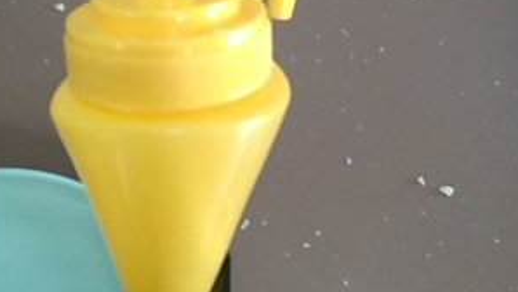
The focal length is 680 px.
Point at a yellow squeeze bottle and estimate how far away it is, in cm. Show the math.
Location: (167, 110)
Endpoints: (52, 117), (258, 175)
Size in pixels = √((258 - 52)² + (175 - 117)²) = 214 px
Real size ≈ 3.8 cm
Depth = focal length × real size / size in pixels = 680 × 3.8 / 214 = 12.1 cm
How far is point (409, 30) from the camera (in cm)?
39.3
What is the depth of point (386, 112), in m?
0.395
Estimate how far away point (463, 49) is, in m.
0.397
